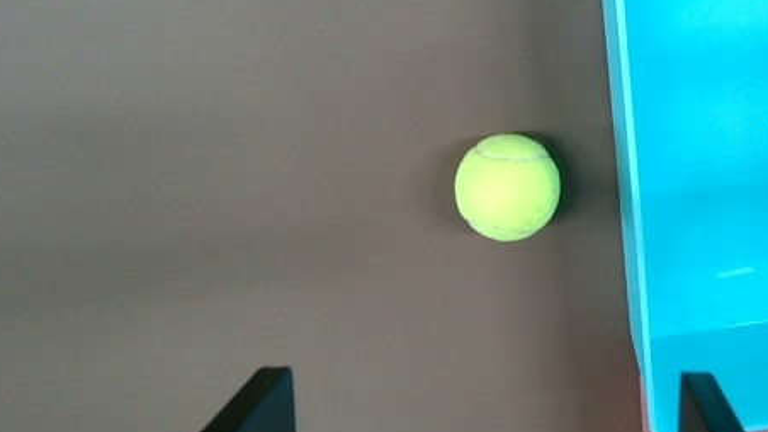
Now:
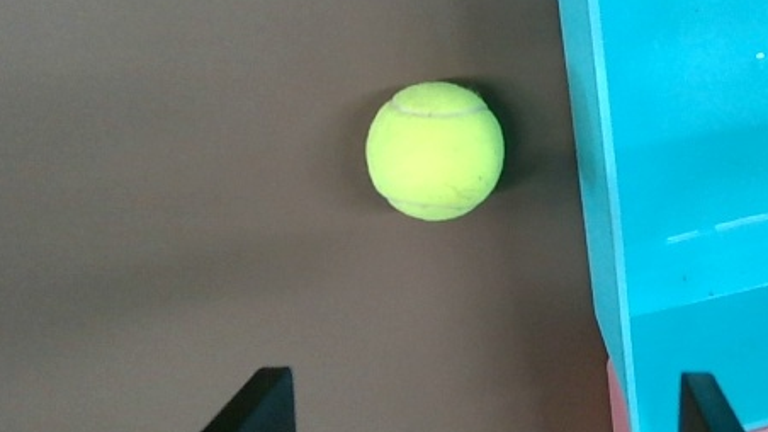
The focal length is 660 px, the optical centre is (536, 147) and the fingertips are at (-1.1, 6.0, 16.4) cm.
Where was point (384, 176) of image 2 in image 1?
[467, 203]
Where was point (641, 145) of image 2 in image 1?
[672, 192]
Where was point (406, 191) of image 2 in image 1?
[483, 216]
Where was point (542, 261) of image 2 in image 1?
[589, 283]
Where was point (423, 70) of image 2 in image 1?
[503, 124]
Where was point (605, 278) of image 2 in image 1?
[635, 300]
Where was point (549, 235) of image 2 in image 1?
[595, 262]
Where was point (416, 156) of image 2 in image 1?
[492, 190]
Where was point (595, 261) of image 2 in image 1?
[630, 286]
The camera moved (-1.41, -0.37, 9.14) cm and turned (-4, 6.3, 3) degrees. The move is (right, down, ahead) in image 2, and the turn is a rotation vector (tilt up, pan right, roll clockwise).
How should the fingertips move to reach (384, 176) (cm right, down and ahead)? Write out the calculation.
Same point in image 1: (467, 203)
Lens distortion: small
With the camera's turn undone = (467, 203) rotated by (4, -6.3, -3) degrees = (395, 163)
Shift in y = 163 - 176 = -13 px
Pixels from centre = 163 - 147 = 16 px
Depth = (focal length · move down - pixels from centre · move ahead) / shift = (660 · (-0.37) - 16 · 9.14) / (-13) = (-244.2 - 146.24) / (-13) = -390.44 / (-13) = 30.0 cm
Right of the camera = (x - centre x) · depth / focal length = (384 - 536) · 30.0 / 660 = -6.9 cm
Down from the camera = (y - centre y) · depth / focal length = (176 - 147) · 30.0 / 660 = 1.3 cm
From the fingertips = (right, down, depth) - fingertips = (-6.9, 1.3, 30.0) - (-1.1, 6.0, 16.4) = (-5.8, -4.7, 13.6) cm
Between the fingers? no
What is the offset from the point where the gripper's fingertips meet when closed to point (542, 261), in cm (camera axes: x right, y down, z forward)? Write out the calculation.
Same point in image 1: (589, 283)
Lens distortion: small
With the camera's turn undone = (589, 283) rotated by (4, -6.3, -3) degrees = (522, 234)
Shift in y = 234 - 261 = -27 px
Pixels from centre = 234 - 147 = 87 px
Depth = (focal length · move down - pixels from centre · move ahead) / shift = (660 · (-0.37) - 87 · 9.14) / (-27) = (-244.2 - 795.18) / (-27) = -1039.38 / (-27) = 38.5 cm
Right of the camera = (x - centre x) · depth / focal length = (542 - 536) · 38.5 / 660 = 0.3 cm
Down from the camera = (y - centre y) · depth / focal length = (261 - 147) · 38.5 / 660 = 6.7 cm
From the fingertips = (right, down, depth) - fingertips = (0.3, 6.7, 38.5) - (-1.1, 6.0, 16.4) = (1.4, 0.7, 22.1) cm
Between the fingers? no
